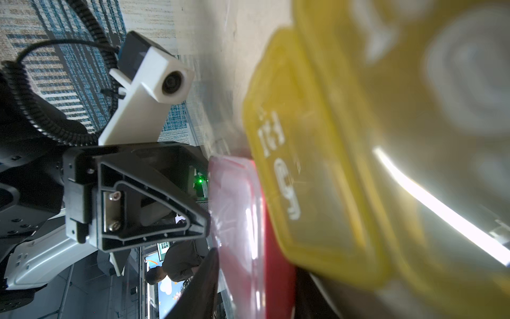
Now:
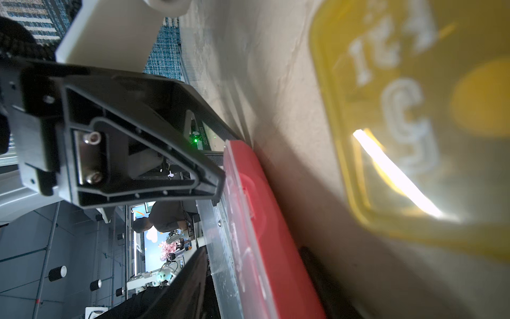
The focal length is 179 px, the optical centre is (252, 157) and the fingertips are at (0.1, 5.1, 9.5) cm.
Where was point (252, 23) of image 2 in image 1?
[231, 77]
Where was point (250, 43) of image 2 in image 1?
[233, 92]
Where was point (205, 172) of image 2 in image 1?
[195, 215]
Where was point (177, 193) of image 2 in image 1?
[175, 235]
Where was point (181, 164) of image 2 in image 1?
[176, 210]
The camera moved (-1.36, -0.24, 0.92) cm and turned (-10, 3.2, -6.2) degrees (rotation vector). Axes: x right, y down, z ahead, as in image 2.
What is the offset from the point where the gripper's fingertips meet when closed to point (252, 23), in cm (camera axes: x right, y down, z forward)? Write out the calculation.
In image 1: (231, 77)
Lens distortion: small
With the camera's turn undone = (231, 77) rotated by (10, -3.2, 6.2) degrees = (230, 32)
Parallax in x = 230 - 252 = -22 px
Pixels from centre = 230 - 252 = -22 px
Depth = (focal length · move right - pixels from centre · move ahead) / parallax = (179 · (-1.36) - (-22) · 0.92) / (-22) = (-243.44 - (-20.24)) / (-22) = -223.2 / (-22) = 10.1 cm
Right of the camera ≈ 0.0 cm
Down from the camera ≈ -7.1 cm
Offset = (right, down, depth) - fingertips = (0.0, -7.1, 10.1) - (0.1, 5.1, 9.5) = (-0.1, -12.2, 0.6) cm
If I closed now, would that point be between the fingertips? no
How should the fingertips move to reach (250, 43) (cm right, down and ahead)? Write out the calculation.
In image 1: (233, 92)
Lens distortion: small
With the camera's turn undone = (233, 92) rotated by (10, -3.2, 6.2) degrees = (230, 51)
Parallax in x = 230 - 250 = -20 px
Pixels from centre = 230 - 252 = -22 px
Depth = (focal length · move right - pixels from centre · move ahead) / parallax = (179 · (-1.36) - (-22) · 0.92) / (-20) = (-243.44 - (-20.24)) / (-20) = -223.2 / (-20) = 11.2 cm
Right of the camera ≈ -0.1 cm
Down from the camera ≈ -6.6 cm
Offset = (right, down, depth) - fingertips = (-0.1, -6.6, 11.2) - (0.1, 5.1, 9.5) = (-0.2, -11.7, 1.7) cm
If I closed now, would that point be between the fingertips? no
